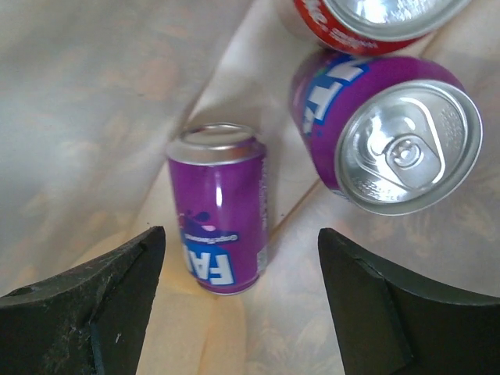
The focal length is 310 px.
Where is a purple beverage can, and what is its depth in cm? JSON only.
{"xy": [217, 162], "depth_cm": 17.7}
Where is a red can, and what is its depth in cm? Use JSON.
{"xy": [370, 27], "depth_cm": 9.6}
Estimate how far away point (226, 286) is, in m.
0.214
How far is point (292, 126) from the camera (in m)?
0.228
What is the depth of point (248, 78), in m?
0.212
